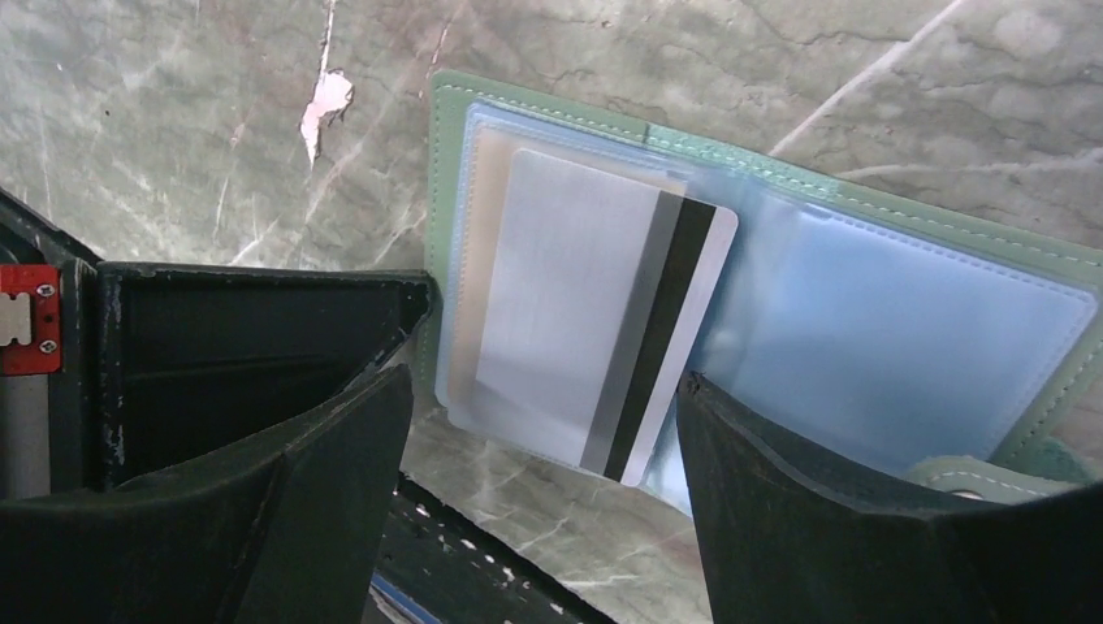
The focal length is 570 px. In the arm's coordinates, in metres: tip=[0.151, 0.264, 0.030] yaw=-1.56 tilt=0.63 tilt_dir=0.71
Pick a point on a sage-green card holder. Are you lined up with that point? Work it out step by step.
Sage-green card holder: pixel (911, 247)
Spot straight below the gripper: (563, 356)
Offset right in the picture ≈ 0.079 m
Offset up in the picture ≈ 0.040 m
Picture right, in the arm's axes = (cos(yaw), sin(yaw)) = (cos(-1.56), sin(-1.56)) = (0.011, -1.000)
Picture up, in the arm's axes = (-sin(yaw), cos(yaw)) = (1.000, 0.011)
Move = offset right * picture right + offset up * picture up = 0.079 * (0.011, -1.000) + 0.040 * (1.000, 0.011) = (0.041, -0.079) m
New position = tip + move = (0.151, 0.264) + (0.041, -0.079) = (0.192, 0.185) m
Length of the move = sqrt(0.041^2 + (-0.079)^2) = 0.089 m
Lined up (within 0.02 m)? 0.089 >= 0.02, so no
